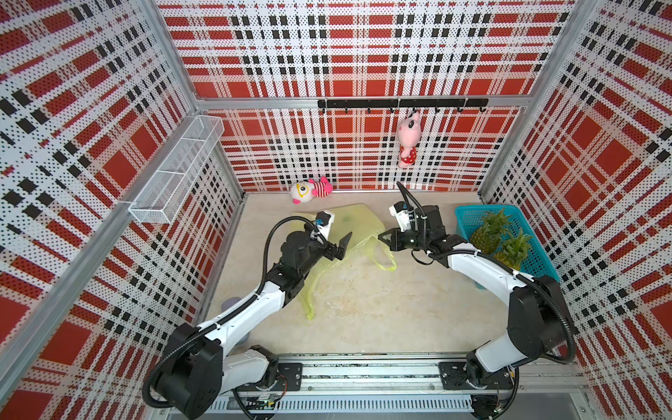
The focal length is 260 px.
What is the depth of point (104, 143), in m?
0.593
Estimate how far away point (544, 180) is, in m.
0.890
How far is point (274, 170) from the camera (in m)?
1.191
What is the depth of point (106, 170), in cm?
59.7
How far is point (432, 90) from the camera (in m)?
0.903
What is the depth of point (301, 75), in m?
0.859
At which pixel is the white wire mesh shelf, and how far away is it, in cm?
(159, 199), 70.2 cm
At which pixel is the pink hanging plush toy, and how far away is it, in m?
(408, 131), 0.918 m
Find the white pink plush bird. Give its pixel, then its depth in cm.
(301, 192), 114.1 cm
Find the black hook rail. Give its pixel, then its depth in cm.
(368, 104), 90.1 cm
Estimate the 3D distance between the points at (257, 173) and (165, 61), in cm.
50.4
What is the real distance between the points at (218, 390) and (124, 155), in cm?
60.5
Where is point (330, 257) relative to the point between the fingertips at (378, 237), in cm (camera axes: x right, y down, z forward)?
-14.9, 4.9, -12.3
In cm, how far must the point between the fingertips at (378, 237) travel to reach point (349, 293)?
23.5
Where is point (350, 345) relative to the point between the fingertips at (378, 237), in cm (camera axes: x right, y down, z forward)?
-9.3, 34.1, -4.0
